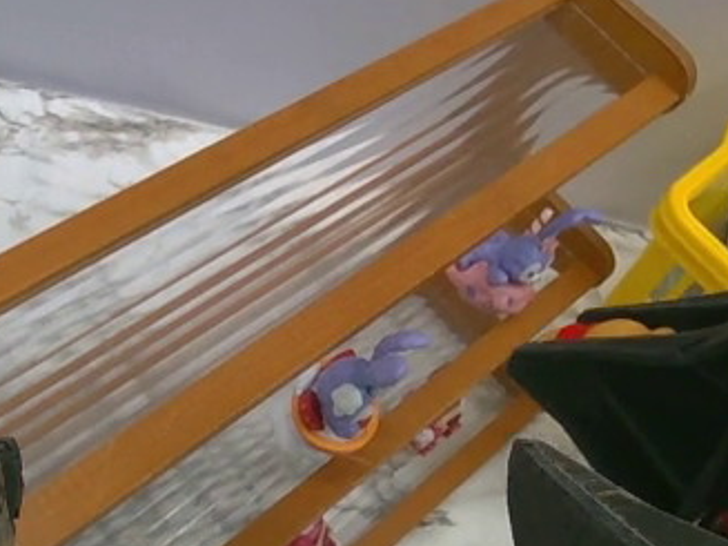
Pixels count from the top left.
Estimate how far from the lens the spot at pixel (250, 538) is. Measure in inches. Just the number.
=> 16.9
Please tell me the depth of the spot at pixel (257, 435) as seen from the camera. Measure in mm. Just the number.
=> 630
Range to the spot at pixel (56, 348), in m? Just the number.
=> 0.320
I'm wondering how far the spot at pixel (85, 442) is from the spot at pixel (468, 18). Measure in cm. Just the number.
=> 31.0
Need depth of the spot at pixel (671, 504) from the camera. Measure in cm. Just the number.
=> 26.5
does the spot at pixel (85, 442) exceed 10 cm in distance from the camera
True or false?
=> true
